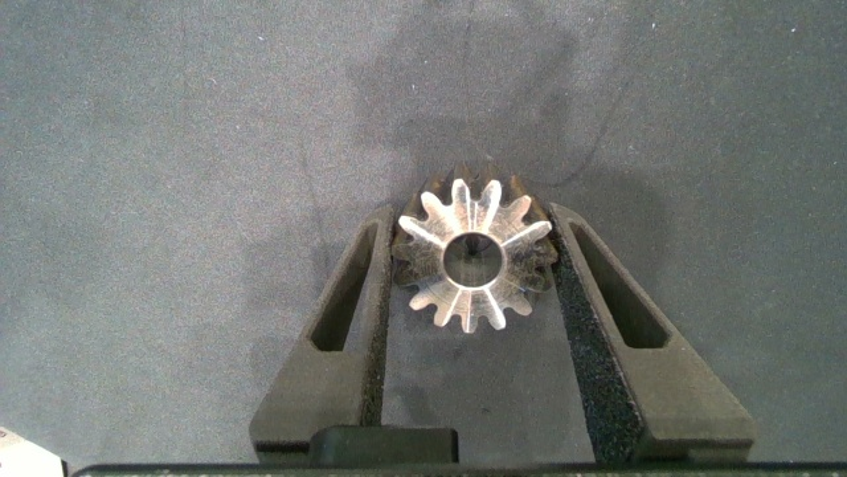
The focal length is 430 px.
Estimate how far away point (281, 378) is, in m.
0.07
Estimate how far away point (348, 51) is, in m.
0.12
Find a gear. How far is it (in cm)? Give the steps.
Location: (474, 253)
Edges: (473, 200), (473, 330)
Apparent span = 330 - 200 = 130 px
Actual span ≈ 3.4 cm
Distance from the camera = focal length × actual span / apparent span = 430 × 3.4 / 130 = 11.2 cm
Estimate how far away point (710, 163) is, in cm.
11.8
